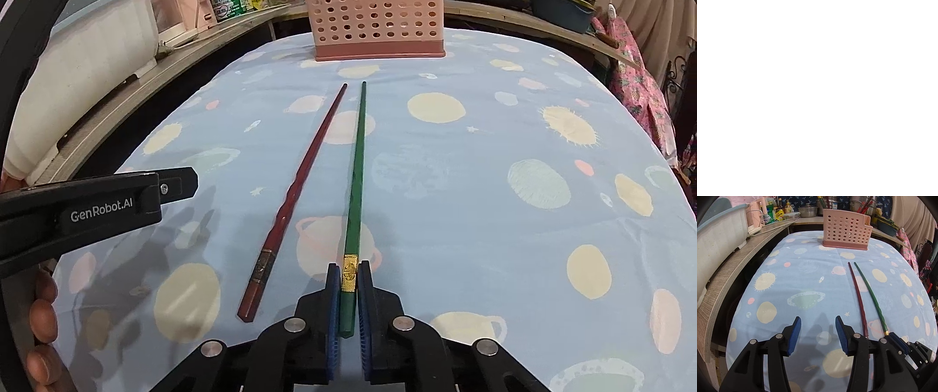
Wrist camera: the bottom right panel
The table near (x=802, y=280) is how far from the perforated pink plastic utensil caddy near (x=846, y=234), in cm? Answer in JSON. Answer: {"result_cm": 22.8}
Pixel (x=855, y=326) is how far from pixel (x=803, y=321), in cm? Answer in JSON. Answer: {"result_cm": 9.0}
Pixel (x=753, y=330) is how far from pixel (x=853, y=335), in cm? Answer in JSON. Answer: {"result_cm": 17.3}
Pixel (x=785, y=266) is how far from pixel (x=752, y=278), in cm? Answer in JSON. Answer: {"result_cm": 11.0}
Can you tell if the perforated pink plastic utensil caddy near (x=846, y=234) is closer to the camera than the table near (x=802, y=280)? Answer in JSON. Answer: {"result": false}
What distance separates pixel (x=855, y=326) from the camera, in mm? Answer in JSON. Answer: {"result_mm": 145}
